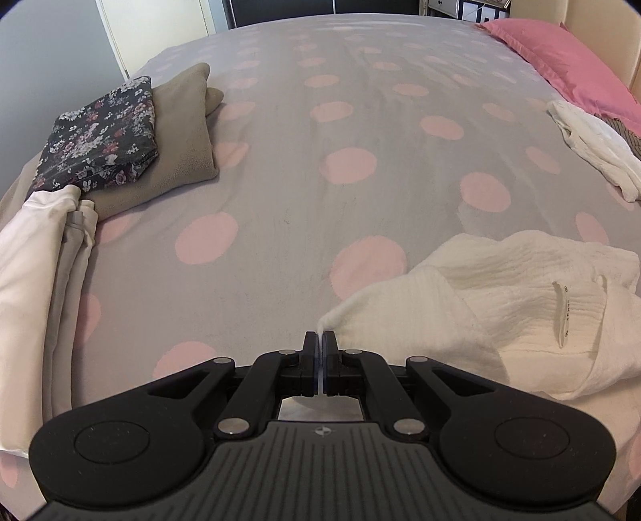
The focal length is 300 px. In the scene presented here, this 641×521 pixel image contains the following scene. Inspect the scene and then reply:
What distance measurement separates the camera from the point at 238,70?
617 millimetres

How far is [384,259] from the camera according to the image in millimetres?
276

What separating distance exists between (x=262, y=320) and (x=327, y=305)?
2.23 inches

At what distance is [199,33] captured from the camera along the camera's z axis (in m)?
1.60

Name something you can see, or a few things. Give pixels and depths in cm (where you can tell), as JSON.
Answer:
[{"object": "pink pillow", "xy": [561, 60]}, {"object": "crumpled white crinkle-fabric garment", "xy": [500, 304], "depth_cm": 17.1}]

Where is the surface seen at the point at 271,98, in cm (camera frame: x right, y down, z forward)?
(-9.6, -31.3, 48.5)

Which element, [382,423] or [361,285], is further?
[361,285]

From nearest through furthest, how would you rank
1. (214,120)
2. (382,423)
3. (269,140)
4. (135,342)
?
(382,423) → (135,342) → (269,140) → (214,120)

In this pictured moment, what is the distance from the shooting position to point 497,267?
189 millimetres

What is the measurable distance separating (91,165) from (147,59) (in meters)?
2.35

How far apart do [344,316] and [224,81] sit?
66.5 centimetres

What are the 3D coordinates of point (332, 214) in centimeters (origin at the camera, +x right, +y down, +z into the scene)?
(1.0, -5.6, 31.0)

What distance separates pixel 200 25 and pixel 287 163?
2240 mm

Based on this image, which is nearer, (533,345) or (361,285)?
(533,345)

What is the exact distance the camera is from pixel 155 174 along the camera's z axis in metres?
0.32

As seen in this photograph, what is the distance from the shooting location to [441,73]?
548mm

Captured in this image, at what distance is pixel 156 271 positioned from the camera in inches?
11.25

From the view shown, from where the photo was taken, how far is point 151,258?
296 mm
